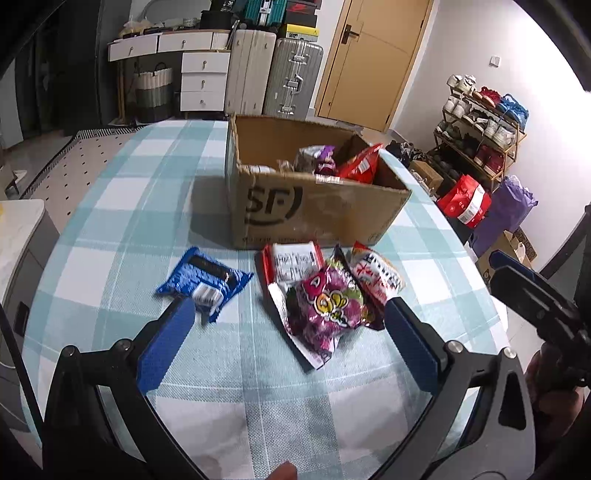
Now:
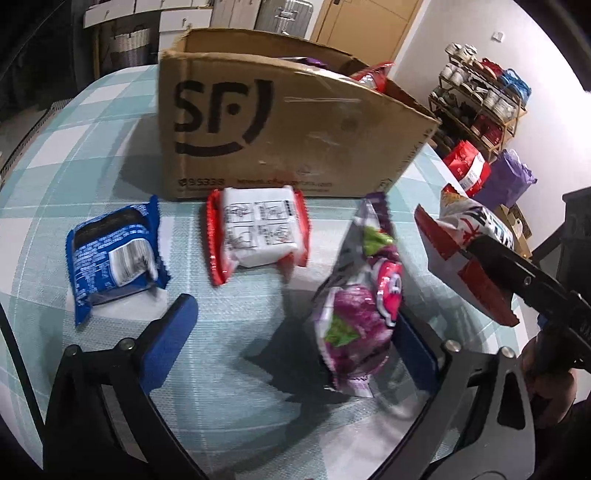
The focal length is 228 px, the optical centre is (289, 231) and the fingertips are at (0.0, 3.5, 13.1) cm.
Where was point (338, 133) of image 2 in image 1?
[341, 210]
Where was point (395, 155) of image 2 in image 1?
[379, 219]
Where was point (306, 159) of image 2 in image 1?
[321, 226]
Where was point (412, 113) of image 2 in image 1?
[389, 192]
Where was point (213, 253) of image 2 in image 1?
[268, 283]
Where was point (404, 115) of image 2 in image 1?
[382, 194]
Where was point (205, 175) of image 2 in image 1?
[259, 236]
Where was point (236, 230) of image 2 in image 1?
[283, 270]
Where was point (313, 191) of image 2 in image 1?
[326, 244]
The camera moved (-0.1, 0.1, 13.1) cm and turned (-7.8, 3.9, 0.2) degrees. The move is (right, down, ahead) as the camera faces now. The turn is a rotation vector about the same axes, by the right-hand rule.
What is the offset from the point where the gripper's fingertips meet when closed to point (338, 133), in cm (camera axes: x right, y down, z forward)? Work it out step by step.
In image 1: (341, 210)
Lens distortion: too large to triangulate
Depth by eye ≈ 12.8 cm
Right of the camera ≈ 3.0 cm
Down from the camera ≈ -6.0 cm
From the fingertips = (right, down, depth) − fingertips = (3.0, -6.0, 12.8) − (0.0, 3.5, 13.1) = (3.0, -9.5, -0.3) cm
If I closed now, would that point be between the fingertips? no
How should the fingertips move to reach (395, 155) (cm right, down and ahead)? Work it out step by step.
In image 1: (379, 219)
Lens distortion: too large to triangulate
Depth by eye ≈ 15.5 cm
Right of the camera ≈ 8.1 cm
Down from the camera ≈ -5.9 cm
From the fingertips = (right, down, depth) − fingertips = (8.1, -5.9, 15.5) − (0.0, 3.5, 13.1) = (8.1, -9.4, 2.4) cm
If I closed now, would that point be between the fingertips? no
